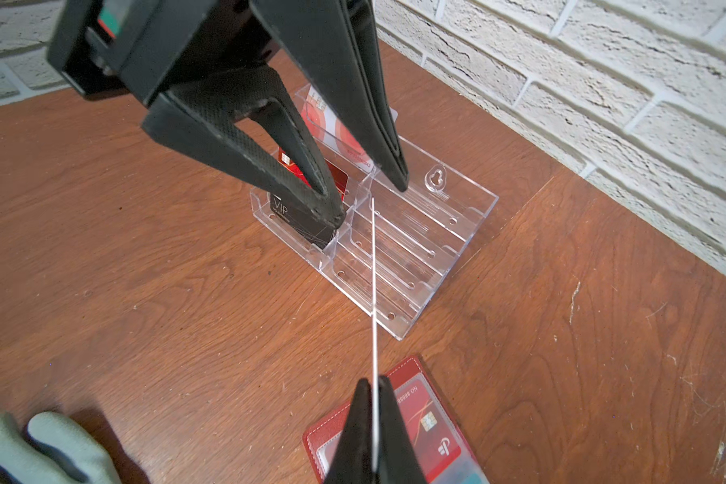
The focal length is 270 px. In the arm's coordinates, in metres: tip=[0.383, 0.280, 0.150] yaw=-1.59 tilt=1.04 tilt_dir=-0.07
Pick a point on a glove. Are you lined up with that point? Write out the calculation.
Glove: pixel (77, 462)
Going straight down, the gripper lands at: (353, 410)
Offset right in the picture ≈ -0.178 m
Offset up in the picture ≈ -0.027 m
Picture right, in the arm's axes = (cos(yaw), sin(yaw)) = (cos(-1.59), sin(-1.59)) = (-0.019, -1.000)
Picture up, in the arm's axes = (-sin(yaw), cos(yaw)) = (1.000, -0.019)
Move = offset right · picture right + offset up · picture up = -0.178 · (-0.019, -1.000) + (-0.027) · (1.000, -0.019) = (-0.024, 0.179) m
Target = tip + move = (0.383, 0.280) + (-0.024, 0.179) = (0.359, 0.459) m
Length of the move = √((-0.024)² + 0.179²) = 0.181 m
Lined up (within 0.02 m)? 0.181 ≥ 0.02, so no
